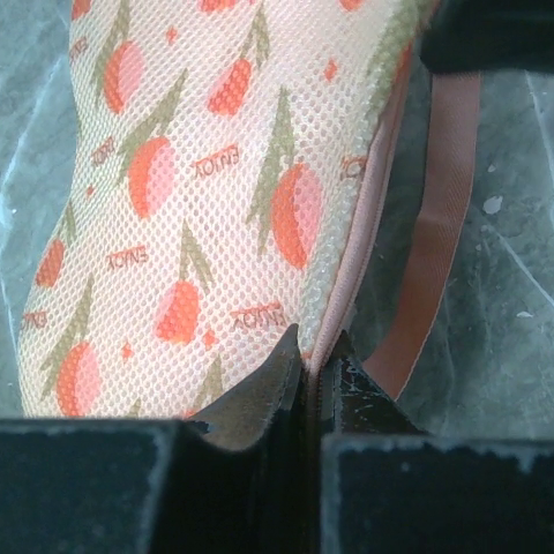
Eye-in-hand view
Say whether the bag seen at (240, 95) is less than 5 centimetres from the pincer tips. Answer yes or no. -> No.
